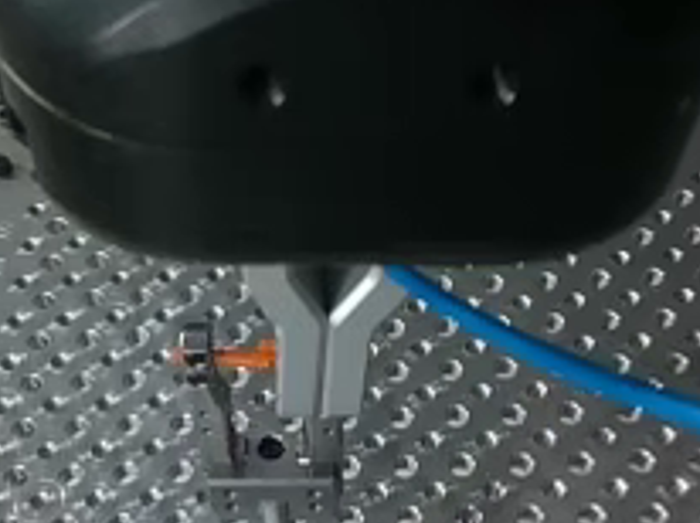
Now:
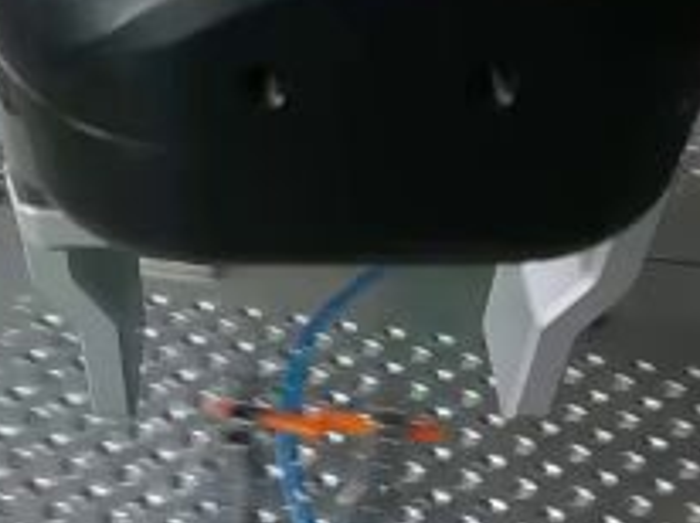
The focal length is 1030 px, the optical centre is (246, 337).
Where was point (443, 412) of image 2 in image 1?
hidden
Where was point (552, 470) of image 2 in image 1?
[528, 298]
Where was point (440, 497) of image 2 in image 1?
[427, 344]
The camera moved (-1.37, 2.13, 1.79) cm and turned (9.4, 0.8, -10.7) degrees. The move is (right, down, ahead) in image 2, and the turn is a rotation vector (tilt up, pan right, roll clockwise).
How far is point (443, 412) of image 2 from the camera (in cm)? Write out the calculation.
Match in image 1: hidden, so can't triangulate
Estimated depth ≈ 39.5 cm
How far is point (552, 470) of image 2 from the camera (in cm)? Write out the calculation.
Match in image 1: (528, 298)
Lens distortion: small
With the camera's turn undone = (528, 298) rotated by (-9.4, -0.8, 10.7) degrees = (502, 519)
Shift in x = 502 - 552 = -50 px
Pixels from centre = 502 - 246 = 256 px
Depth = (focal length · move right - pixels from centre · move ahead) / shift = (1030 · (-1.37) - 256 · 1.79) / (-50) = (-1411.1 - 458.24) / (-50) = -1869.34 / (-50) = 37.4 cm
